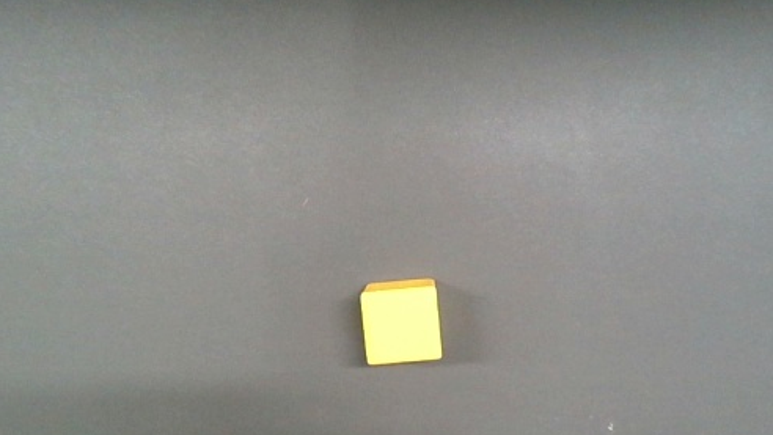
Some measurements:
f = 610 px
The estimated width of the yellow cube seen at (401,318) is 5.0 cm.
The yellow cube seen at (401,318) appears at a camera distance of 40.3 cm.
